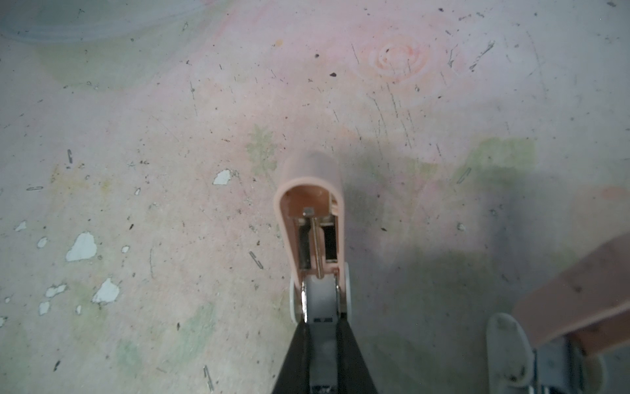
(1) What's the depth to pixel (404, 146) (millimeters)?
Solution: approx. 138 mm
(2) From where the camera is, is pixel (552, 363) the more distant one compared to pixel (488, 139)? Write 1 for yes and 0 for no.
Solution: 0
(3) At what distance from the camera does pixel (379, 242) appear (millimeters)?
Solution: approx. 125 mm
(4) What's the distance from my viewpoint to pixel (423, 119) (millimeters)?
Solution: approx. 141 mm
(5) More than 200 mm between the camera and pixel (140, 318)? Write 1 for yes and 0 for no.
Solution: 0
